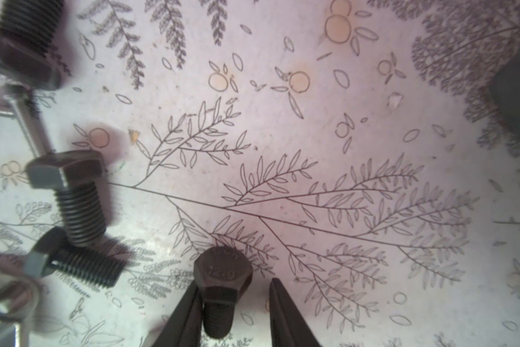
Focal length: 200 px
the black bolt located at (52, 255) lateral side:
Left
